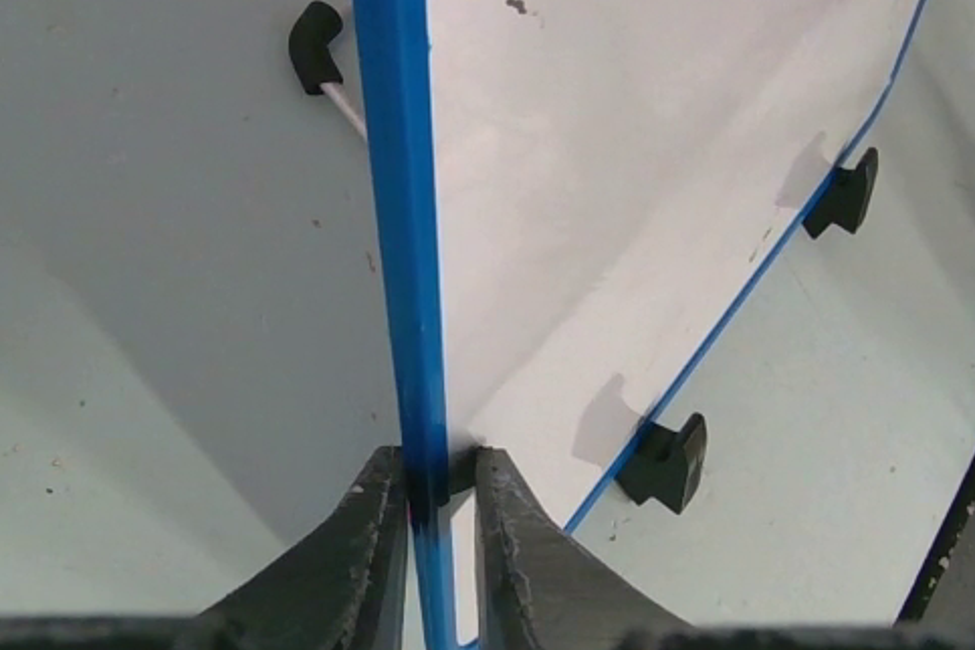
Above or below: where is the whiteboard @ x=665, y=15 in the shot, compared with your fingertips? Above.
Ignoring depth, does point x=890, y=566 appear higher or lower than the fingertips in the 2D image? Lower.
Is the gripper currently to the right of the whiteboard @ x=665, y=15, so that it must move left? No.
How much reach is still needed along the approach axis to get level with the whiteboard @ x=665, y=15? ~0.049 m.
